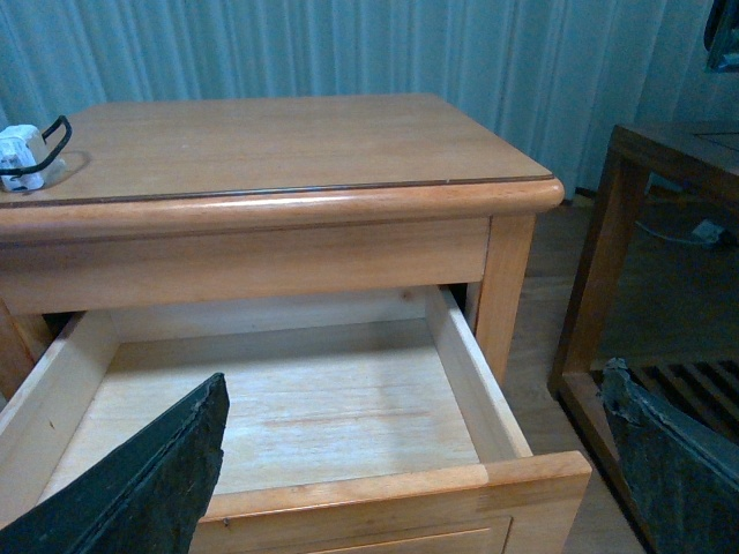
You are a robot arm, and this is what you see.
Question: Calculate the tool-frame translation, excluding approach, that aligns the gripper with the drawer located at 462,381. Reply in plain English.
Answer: It's 2.7 in to the right and 7.7 in down.

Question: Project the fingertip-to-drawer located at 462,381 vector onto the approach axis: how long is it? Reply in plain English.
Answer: Roughly 8.6 in ahead of the tips.

